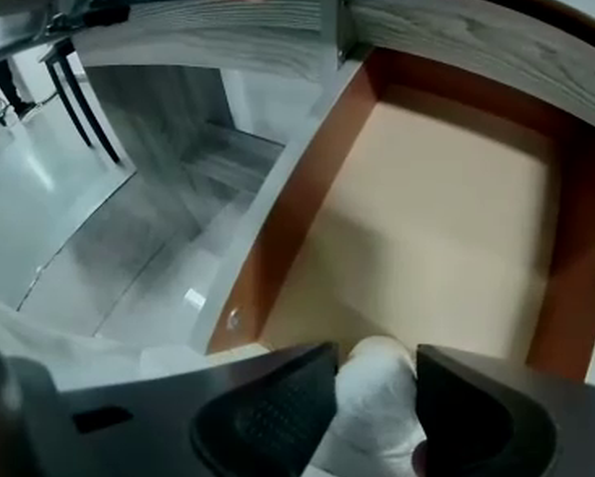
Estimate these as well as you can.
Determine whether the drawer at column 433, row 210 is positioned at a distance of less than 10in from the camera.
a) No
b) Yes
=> b
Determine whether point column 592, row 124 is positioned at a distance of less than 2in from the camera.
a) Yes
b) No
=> b
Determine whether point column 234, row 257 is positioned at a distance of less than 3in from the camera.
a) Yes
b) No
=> b
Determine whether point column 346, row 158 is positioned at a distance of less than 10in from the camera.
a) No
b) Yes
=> b
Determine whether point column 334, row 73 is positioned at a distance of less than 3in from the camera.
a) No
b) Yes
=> a
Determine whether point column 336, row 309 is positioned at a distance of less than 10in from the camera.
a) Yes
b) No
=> a
